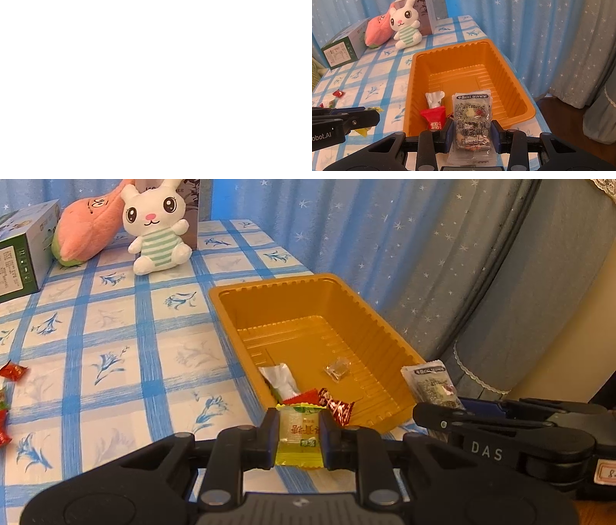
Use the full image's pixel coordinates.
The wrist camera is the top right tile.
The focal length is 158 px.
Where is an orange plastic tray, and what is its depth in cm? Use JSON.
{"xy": [506, 71], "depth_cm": 31.5}
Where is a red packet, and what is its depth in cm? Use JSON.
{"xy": [433, 118], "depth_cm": 28.1}
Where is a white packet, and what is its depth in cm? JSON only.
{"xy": [434, 99], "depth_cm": 33.1}
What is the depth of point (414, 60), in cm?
38.4
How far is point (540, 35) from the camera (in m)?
0.852
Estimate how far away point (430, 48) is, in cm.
54.3
